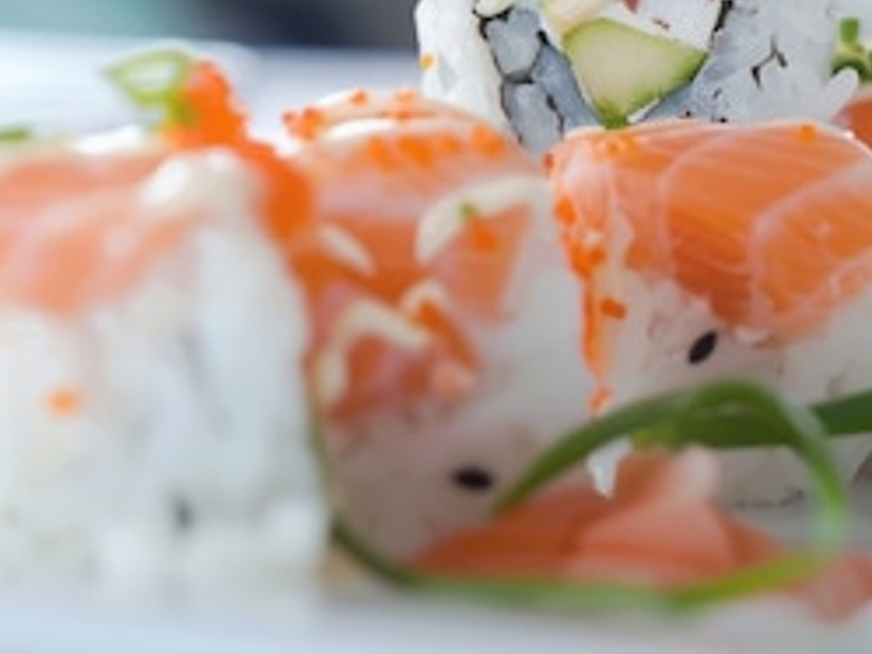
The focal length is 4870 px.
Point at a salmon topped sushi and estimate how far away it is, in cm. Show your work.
Location: (106, 361)
Opposite edges: (71, 138), (148, 592)
Span in pixels = sqrt((148 - 71)^2 + (592 - 138)^2) = 460 px
Real span: about 4.4 cm
Depth = focal length * real span / span in pixels = 4870 * 4.4 / 460 = 46.6 cm
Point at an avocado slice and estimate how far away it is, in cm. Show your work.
Location: (628, 68)
Opposite edges: (565, 57), (695, 71)
Span in pixels = sqrt((695 - 565)^2 + (71 - 57)^2) = 131 px
Real span: about 1.5 cm
Depth = focal length * real span / span in pixels = 4870 * 1.5 / 131 = 55.8 cm
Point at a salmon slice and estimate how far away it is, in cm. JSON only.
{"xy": [642, 540], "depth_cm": 46.8}
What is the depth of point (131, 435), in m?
0.463
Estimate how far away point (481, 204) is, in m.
0.496
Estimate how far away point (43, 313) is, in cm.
46.5
